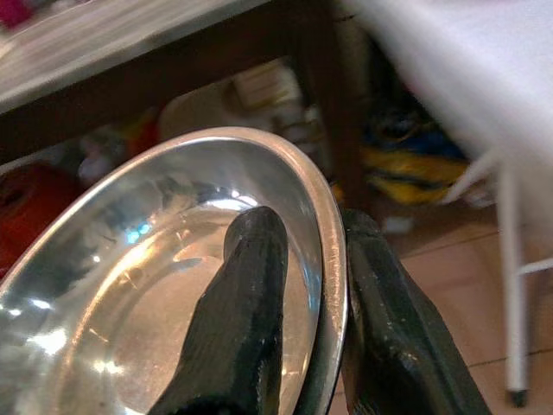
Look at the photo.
Q: Do you have the shiny steel plate in sight? Write 1 for yes and 0 for no.
A: 1
Q: Compute the depth of point (19, 24) in camera coordinates. Answer in a sentence.
A: The distance between the camera and point (19, 24) comes out to 873 mm.
Q: How far does the camera sit from point (420, 199)? Answer in a sentence.
A: The estimated depth of point (420, 199) from the camera is 836 mm.
